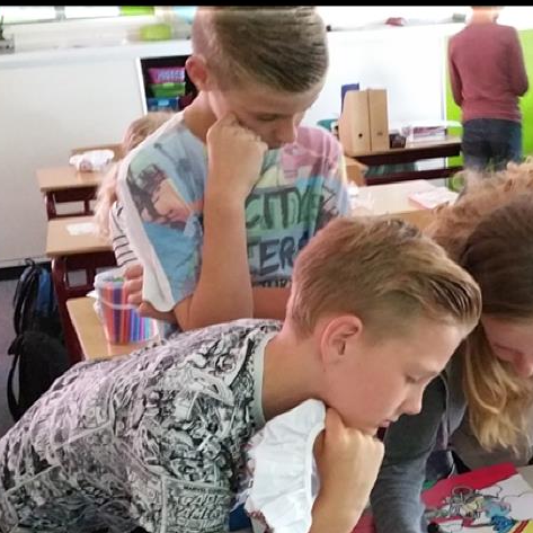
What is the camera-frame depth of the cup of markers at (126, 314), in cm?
162.8
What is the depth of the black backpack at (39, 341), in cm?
181.4
